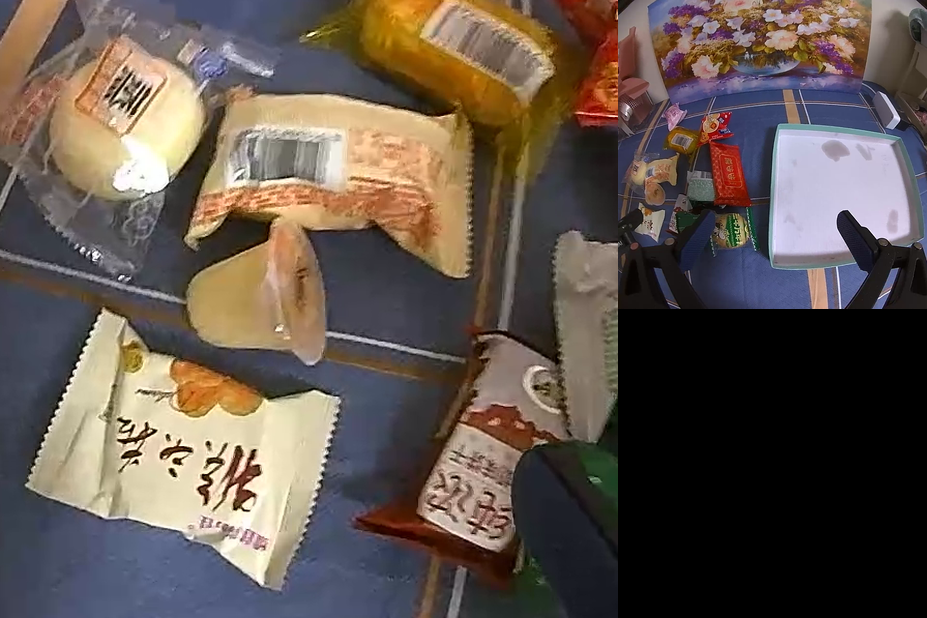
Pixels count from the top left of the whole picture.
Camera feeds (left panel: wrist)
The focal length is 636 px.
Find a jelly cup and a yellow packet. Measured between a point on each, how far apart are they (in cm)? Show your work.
Jelly cup: at (264, 296), depth ≈ 17.9 cm
Yellow packet: at (450, 42), depth ≈ 21.5 cm
Gap across the image ≈ 11.5 cm
Depth gap = 21.5 - 17.9 = 3.6 cm
Total distance = √(gap across the image² + depth gap²) = √(11.5² + 3.6²) = 12.1 cm
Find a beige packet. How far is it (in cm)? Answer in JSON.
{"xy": [336, 177], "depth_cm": 19.2}
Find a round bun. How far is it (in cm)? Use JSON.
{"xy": [124, 120], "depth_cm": 20.7}
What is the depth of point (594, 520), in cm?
7.6
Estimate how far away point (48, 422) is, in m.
0.206
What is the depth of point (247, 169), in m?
0.200
